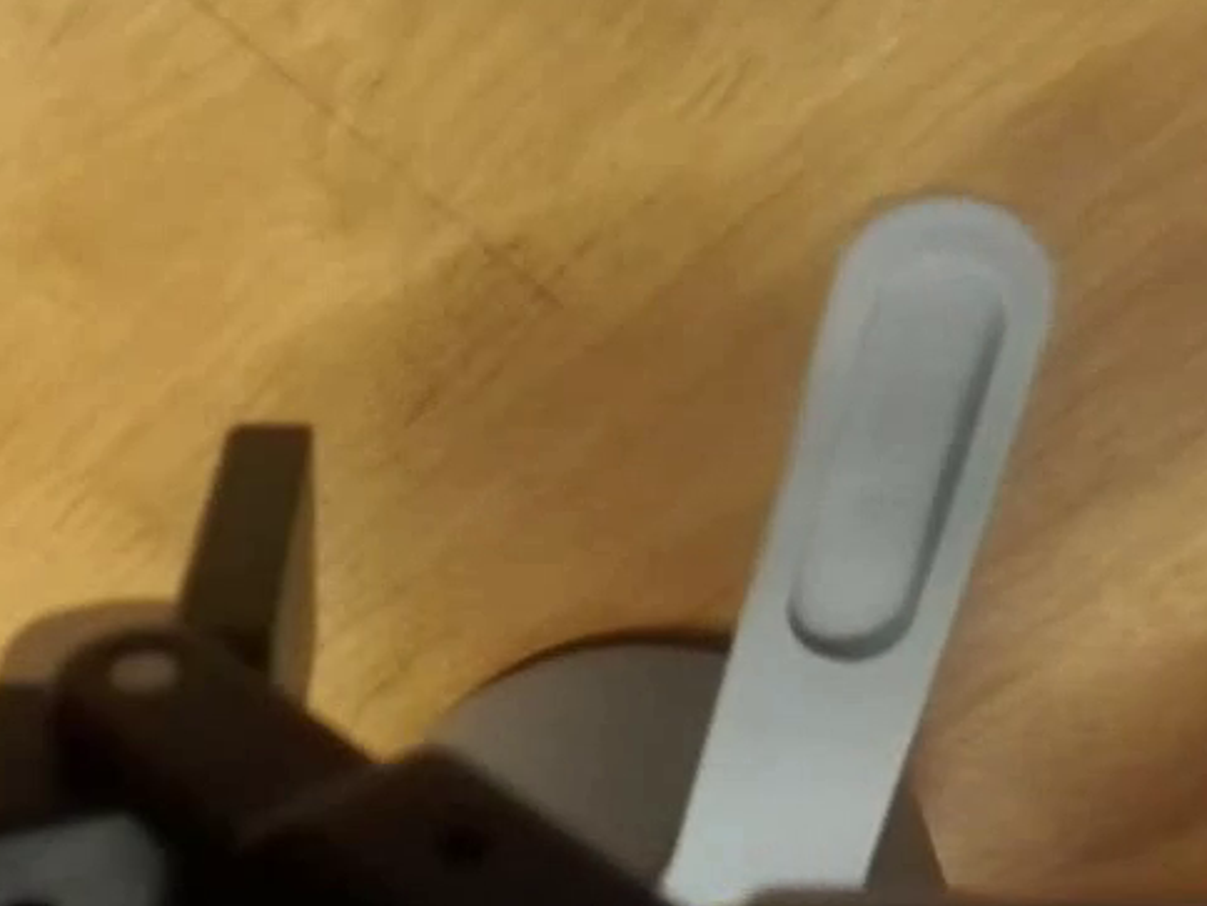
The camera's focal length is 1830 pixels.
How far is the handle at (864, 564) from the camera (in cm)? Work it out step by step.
Physical size ~ 1.9 cm
Opposite edges: (764, 535), (964, 594)
Size in pixels = sqrt((964 - 764)**2 + (594 - 535)**2) = 209 px
Distance from the camera = focal length * physical size / size in pixels = 1830 * 1.9 / 209 = 16.6 cm
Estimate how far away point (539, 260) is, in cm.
21.9
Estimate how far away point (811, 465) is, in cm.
16.4
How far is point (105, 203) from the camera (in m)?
0.220
